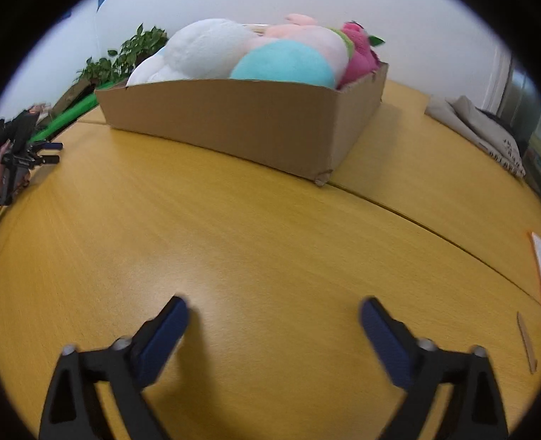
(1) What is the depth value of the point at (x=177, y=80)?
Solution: approx. 16.1 cm
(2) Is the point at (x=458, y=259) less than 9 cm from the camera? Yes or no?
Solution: no
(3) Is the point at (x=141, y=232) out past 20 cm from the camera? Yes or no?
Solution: no
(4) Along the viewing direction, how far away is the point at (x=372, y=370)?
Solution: approx. 9.1 cm
